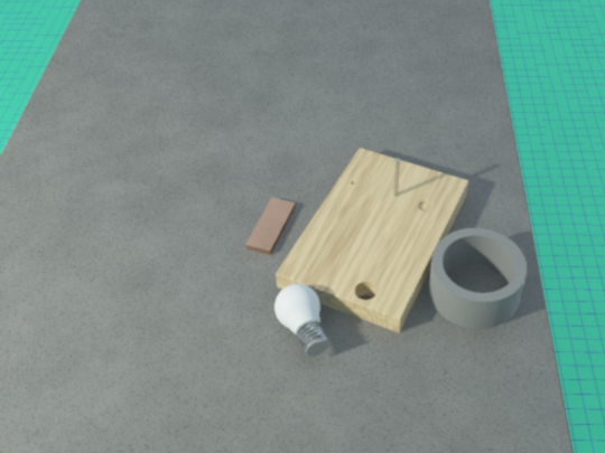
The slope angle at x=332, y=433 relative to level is 0°.
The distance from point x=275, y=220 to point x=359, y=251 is 11.6 centimeters.
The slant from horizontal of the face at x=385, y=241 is 0°.
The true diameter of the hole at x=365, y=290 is 2.4 centimeters.
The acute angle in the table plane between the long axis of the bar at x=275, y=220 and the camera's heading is 24°.
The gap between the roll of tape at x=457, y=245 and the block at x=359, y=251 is 0.5 centimeters.
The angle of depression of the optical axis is 48°.
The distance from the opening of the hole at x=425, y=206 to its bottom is 0.3 centimeters.
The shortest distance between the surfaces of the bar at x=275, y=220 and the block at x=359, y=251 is 2.8 centimeters.
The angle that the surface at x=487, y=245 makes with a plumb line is 0°.
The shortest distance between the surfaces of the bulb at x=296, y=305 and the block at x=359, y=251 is 0.5 centimeters.
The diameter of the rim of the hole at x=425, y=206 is 1.7 centimeters.
